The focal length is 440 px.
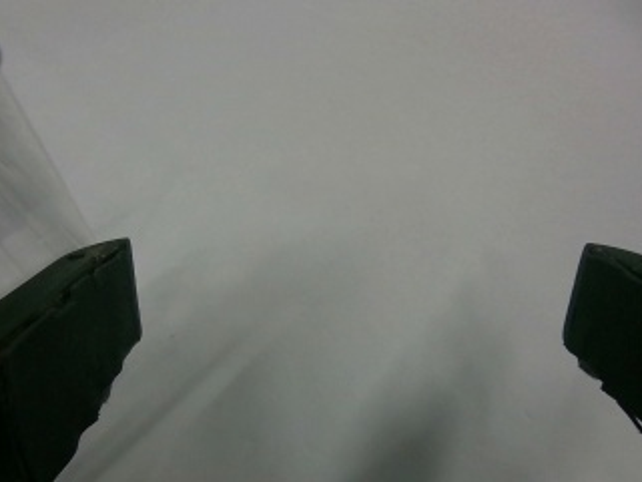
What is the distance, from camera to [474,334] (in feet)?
0.46

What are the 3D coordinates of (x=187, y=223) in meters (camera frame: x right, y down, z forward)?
(-0.046, -0.006, 0.150)

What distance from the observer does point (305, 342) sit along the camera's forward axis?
0.430 feet

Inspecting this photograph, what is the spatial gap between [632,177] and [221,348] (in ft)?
0.60

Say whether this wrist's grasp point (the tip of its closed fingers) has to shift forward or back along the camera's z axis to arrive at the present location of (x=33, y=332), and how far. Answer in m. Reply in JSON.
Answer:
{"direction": "back", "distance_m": 0.054}

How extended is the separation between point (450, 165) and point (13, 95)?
183 mm

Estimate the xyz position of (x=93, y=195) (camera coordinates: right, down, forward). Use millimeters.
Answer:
(-81, -16, 152)

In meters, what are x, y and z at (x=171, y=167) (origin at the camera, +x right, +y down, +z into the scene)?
(-0.057, -0.028, 0.163)

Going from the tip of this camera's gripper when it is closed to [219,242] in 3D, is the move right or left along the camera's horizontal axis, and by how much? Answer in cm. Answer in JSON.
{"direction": "left", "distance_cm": 4.1}

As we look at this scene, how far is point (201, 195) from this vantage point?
157 millimetres

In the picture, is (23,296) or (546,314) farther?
(546,314)

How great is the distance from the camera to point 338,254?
15.0cm

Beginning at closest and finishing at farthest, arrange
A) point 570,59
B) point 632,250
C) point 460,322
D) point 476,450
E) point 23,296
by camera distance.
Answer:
point 23,296, point 476,450, point 460,322, point 632,250, point 570,59

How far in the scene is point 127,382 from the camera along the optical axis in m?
0.12

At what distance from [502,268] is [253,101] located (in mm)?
122

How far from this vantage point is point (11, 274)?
0.401 feet

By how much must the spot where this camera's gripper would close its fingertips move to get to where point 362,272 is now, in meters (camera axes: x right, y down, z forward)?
(0.007, 0.003, 0.033)

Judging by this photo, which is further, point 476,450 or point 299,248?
point 299,248

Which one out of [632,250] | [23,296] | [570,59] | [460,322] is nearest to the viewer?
[23,296]

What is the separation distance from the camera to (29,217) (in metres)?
0.14

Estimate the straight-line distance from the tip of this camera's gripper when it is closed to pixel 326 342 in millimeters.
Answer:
30

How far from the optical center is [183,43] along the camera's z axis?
0.21m

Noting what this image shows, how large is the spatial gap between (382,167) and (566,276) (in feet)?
0.26

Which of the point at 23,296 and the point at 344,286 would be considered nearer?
the point at 23,296

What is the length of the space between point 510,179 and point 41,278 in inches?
6.57

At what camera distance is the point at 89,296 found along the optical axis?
7.2 cm

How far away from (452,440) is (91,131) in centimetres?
16.8
